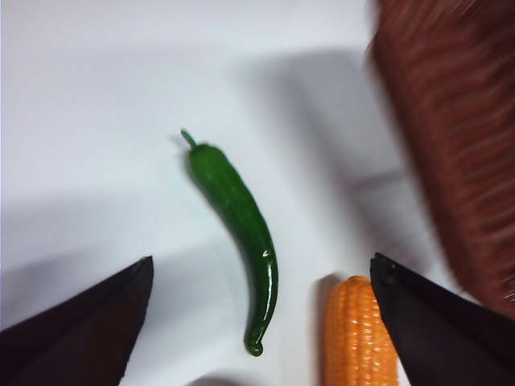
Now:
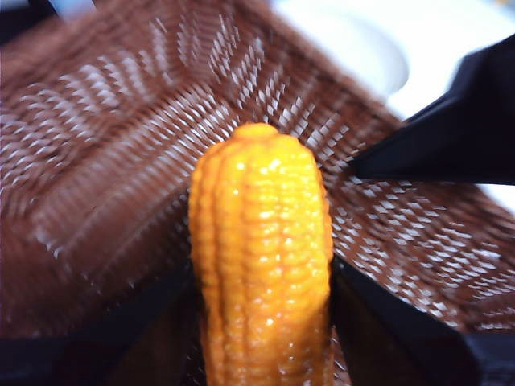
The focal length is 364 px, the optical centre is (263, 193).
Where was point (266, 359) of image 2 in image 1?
out of view
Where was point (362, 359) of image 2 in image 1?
on the gripper
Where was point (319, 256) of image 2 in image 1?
moved
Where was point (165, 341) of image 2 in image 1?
on the gripper
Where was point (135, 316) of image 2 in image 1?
on the gripper
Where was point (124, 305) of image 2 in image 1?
on the gripper
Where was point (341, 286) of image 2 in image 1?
on the gripper
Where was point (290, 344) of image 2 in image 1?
out of view
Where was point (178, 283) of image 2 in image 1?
on the gripper
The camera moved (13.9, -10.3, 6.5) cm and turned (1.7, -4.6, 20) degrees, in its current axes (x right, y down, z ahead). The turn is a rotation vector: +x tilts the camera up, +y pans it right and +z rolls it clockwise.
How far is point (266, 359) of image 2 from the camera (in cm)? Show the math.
Match in image 1: out of view, so can't triangulate
Depth ~ 10.5 cm
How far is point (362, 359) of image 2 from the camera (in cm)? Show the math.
Match in image 1: it moves with the camera, so can't triangulate
Depth ~ 9.9 cm
